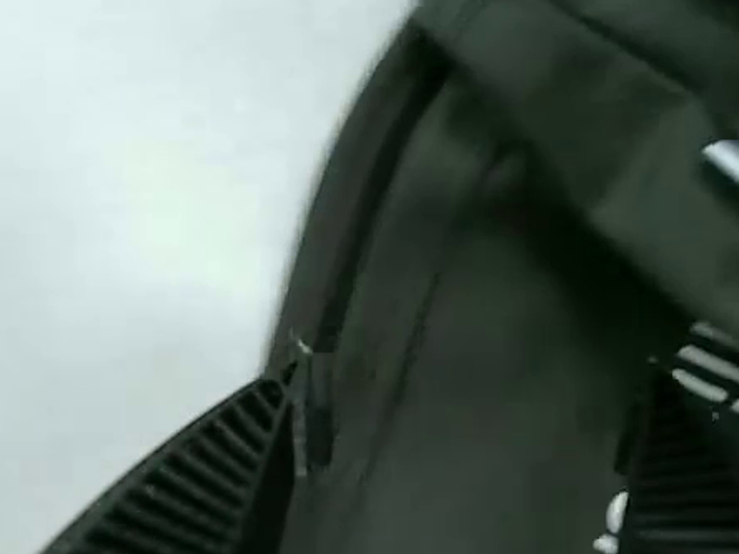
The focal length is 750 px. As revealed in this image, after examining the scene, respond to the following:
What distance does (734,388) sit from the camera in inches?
6.32

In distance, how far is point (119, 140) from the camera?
201mm

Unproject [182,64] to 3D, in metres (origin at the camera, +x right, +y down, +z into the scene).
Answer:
(-0.049, -0.055, 0.196)

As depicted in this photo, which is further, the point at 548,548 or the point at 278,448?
the point at 548,548

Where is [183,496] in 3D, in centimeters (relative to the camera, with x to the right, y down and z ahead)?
(-2.4, 2.8, 9.6)

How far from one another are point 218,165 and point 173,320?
43mm

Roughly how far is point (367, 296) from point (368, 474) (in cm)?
4.4

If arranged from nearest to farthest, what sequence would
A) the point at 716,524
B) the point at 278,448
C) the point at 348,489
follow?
the point at 716,524 < the point at 278,448 < the point at 348,489

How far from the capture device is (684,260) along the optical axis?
149mm

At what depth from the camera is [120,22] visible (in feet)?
0.650

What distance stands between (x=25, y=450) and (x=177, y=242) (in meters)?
0.076

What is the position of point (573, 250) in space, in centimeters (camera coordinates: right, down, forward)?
(4.7, -0.6, 17.3)

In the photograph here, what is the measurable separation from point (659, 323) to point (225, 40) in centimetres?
12.6

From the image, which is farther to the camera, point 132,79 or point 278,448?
point 132,79

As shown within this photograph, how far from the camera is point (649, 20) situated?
0.502 ft

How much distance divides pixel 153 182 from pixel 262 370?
58 mm

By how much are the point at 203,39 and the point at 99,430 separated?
0.110 m

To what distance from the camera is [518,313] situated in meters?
0.177

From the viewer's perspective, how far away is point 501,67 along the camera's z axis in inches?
6.51

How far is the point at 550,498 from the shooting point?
0.177 meters

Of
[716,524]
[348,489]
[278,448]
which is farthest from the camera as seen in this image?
[348,489]

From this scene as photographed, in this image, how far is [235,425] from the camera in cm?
11.3

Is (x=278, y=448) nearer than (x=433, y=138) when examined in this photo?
Yes
